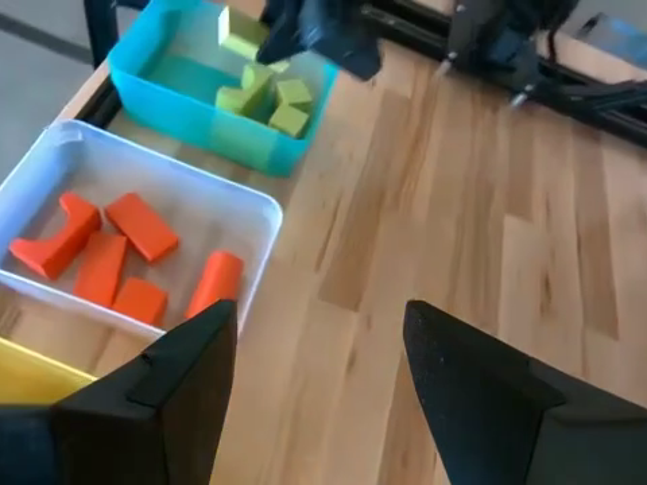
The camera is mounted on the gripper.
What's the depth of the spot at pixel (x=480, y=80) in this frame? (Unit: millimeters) About 585 millimeters
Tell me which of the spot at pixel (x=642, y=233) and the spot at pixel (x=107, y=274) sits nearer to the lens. The spot at pixel (x=107, y=274)
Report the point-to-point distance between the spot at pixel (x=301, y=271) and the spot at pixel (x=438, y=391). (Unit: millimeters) About 297 millimeters
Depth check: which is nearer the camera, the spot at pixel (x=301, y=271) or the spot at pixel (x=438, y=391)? The spot at pixel (x=438, y=391)
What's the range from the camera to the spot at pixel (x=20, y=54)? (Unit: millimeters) About 1408 millimeters
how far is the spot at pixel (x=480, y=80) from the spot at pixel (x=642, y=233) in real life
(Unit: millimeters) About 266 millimeters
